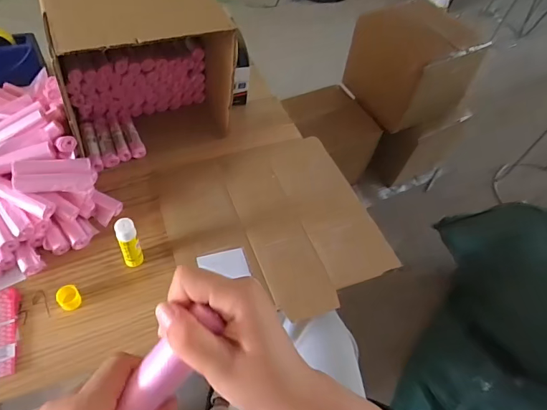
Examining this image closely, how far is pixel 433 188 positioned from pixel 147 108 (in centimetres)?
105.1

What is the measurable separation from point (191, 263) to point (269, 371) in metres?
0.436

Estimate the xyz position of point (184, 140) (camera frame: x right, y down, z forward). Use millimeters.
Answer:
(-199, -144, 864)

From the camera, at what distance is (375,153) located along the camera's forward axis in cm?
136.0

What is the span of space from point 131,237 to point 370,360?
902mm

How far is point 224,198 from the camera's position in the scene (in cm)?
74.5

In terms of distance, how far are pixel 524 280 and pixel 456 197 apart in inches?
19.47

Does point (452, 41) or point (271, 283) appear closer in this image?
point (271, 283)

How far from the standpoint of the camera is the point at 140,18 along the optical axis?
0.616m

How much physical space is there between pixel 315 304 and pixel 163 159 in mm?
413

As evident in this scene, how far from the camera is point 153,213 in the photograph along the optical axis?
71.9 centimetres

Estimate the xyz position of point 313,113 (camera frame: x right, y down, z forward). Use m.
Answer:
(0.135, -0.323, 1.411)

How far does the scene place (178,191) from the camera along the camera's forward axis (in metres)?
0.739

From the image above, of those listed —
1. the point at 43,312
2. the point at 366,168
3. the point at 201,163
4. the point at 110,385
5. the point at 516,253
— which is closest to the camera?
the point at 110,385

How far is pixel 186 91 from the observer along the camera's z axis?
0.861 m

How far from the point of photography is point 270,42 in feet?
7.596

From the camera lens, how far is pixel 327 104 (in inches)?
54.23

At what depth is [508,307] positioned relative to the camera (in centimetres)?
102.5

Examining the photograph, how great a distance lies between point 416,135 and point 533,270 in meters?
0.504

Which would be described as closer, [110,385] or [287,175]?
[110,385]

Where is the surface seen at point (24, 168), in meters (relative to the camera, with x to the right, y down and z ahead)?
(-0.404, -0.060, 0.609)

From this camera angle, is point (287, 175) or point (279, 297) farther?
point (287, 175)

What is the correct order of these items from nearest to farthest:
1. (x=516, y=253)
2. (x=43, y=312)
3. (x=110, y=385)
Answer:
(x=110, y=385) → (x=43, y=312) → (x=516, y=253)
